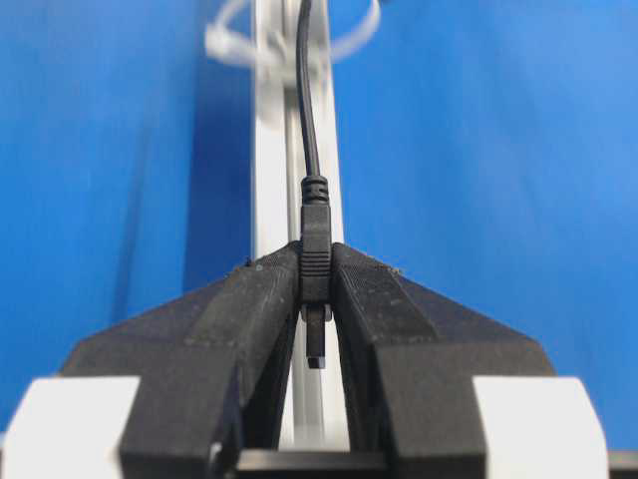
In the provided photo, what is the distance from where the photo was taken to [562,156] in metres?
0.273

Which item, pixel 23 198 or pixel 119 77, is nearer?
pixel 23 198

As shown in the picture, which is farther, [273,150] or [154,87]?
[154,87]

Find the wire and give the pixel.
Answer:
[316, 254]

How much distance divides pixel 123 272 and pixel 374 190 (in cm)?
10.0

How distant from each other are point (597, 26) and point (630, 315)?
0.160 metres

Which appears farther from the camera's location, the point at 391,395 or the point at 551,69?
the point at 551,69

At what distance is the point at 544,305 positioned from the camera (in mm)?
236

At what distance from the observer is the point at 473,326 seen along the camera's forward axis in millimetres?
82

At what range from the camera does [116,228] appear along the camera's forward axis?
0.224 m

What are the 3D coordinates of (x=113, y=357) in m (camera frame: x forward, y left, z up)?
(0.072, 0.022, -0.014)

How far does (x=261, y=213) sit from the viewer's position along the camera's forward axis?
0.207m

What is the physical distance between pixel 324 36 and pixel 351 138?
42 mm

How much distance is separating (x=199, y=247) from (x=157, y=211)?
21 millimetres

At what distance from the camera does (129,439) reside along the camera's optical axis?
0.202 feet

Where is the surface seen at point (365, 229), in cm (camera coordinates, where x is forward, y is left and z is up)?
(24.0, -2.2, 0.2)

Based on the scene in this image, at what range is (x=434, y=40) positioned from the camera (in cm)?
29.5

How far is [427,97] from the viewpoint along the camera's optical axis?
27.7cm
